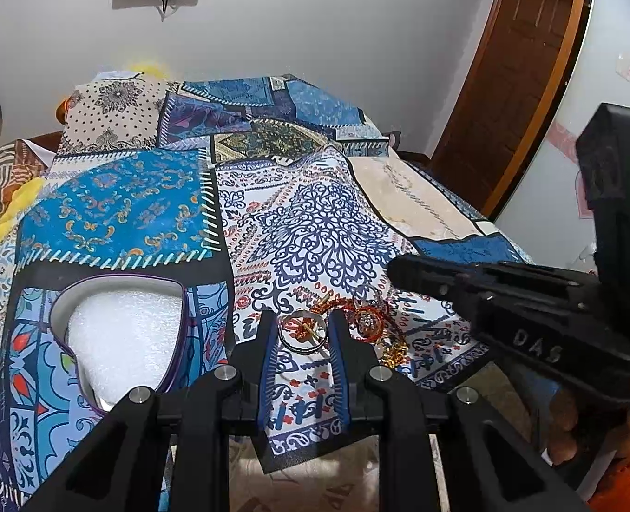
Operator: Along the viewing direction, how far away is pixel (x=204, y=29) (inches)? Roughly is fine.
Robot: 37in
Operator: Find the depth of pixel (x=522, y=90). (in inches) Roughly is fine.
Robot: 48in
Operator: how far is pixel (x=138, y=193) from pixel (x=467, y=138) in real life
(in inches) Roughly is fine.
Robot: 83in
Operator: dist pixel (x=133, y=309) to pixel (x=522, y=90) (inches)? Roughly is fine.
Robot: 82in
